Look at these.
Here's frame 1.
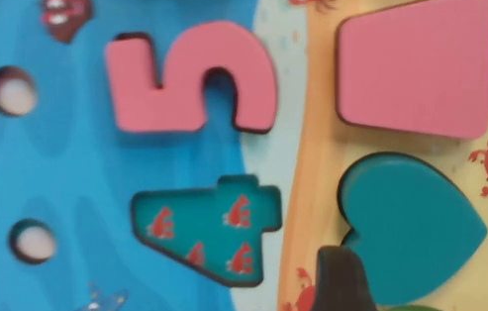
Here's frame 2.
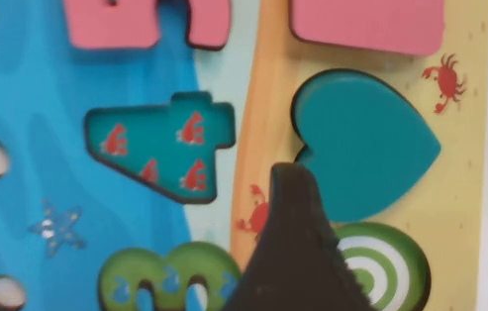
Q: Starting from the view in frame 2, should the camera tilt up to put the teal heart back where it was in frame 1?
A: Yes
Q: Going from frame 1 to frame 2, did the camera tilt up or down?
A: Down
